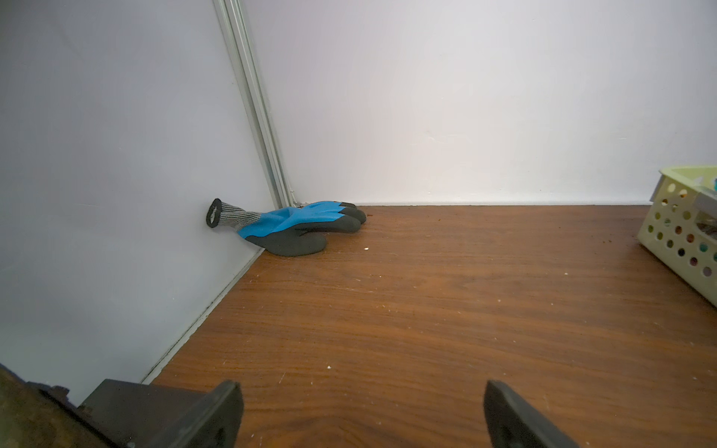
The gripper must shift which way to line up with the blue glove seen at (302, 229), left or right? Left
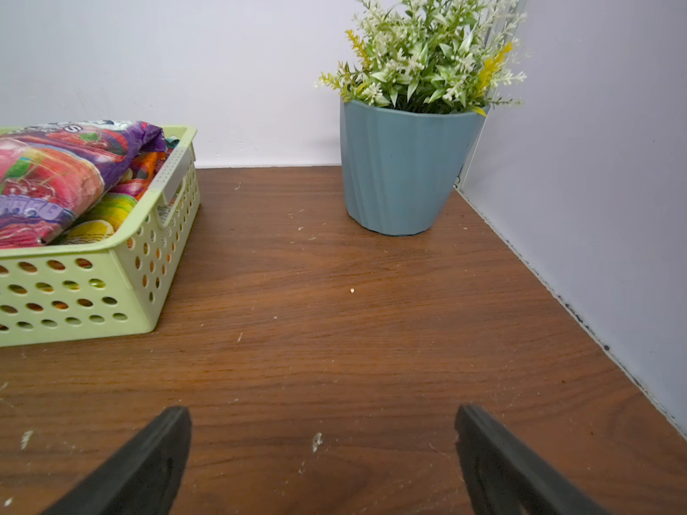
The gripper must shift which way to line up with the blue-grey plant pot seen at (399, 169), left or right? Right
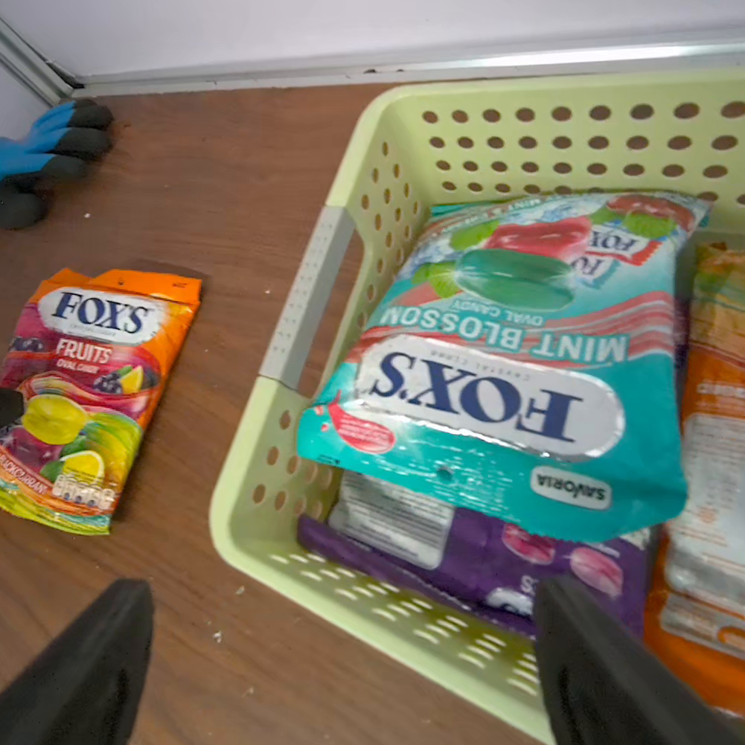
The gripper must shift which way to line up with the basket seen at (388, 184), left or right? Right
